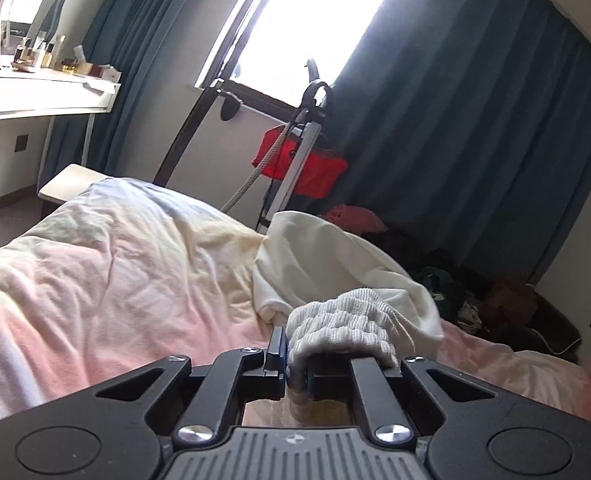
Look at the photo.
pixel [42, 247] camera range: 38 cm
pixel [172, 26] depth (from camera): 160 cm
farthest of pixel [497, 393] and pixel [95, 34]: Pixel [95, 34]
pixel [497, 33] distance to camera: 147 cm
measured depth of pixel [330, 389]: 10 cm
sensor-to-pixel [238, 86] distance: 181 cm
